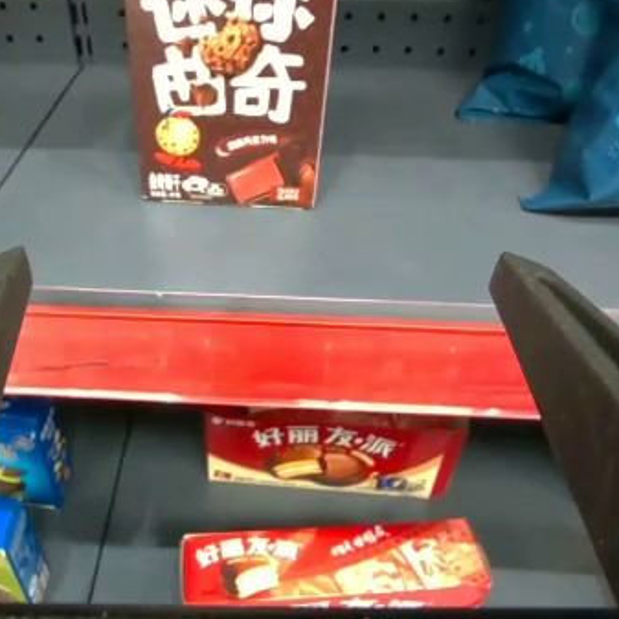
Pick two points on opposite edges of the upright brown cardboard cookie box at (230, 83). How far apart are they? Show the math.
True size ≈ 9.2 cm
Endpoints: (131, 83), (326, 83)
Size in the image = 326 − 131 = 195 px
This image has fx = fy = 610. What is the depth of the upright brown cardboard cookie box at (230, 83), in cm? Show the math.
Depth = focal length × true size / size in the image = 610 × 9.2 / 195 = 28.8 cm
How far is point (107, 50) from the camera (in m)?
0.493
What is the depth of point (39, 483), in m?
0.615
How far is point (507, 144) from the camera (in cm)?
39.2
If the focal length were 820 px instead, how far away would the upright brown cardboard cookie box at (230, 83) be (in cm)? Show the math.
Depth = focal length × true size / size in the image = 820 × 9.2 / 195 = 38.7 cm
